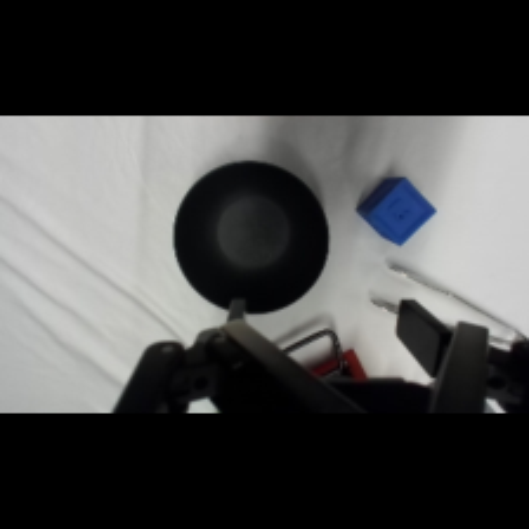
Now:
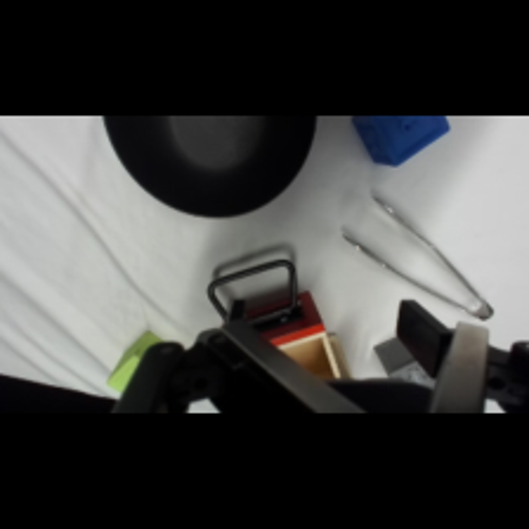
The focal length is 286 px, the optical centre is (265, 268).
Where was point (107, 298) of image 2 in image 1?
hidden
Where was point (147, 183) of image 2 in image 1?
[214, 296]
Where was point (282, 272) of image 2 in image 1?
[326, 340]
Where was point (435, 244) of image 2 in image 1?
[455, 290]
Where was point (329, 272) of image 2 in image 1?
[366, 330]
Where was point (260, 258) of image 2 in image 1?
[305, 329]
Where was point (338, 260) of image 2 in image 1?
[372, 319]
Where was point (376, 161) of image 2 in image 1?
[384, 238]
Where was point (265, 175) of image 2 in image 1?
[298, 271]
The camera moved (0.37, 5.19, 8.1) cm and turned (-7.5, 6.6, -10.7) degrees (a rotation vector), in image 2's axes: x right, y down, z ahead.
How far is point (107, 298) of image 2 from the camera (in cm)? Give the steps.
In image 1: hidden, so can't triangulate
Depth by eye ≈ 35.8 cm
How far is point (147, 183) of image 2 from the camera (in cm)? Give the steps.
In image 1: (214, 296)
Lens distortion: small
Corrected for the turn = (214, 296) rotated by (7.5, -6.6, 10.7) degrees = (178, 246)
Shift in y = 246 - 183 = 63 px
Pixels from centre = 246 - 268 = -22 px
Depth = (focal length × move down - pixels from centre × move ahead) / shift = (286 × 5.19 - (-22) × 8.1) / 63 = (1484.34 - (-178.2)) / 63 = 1662.54 / 63 = 26.4 cm
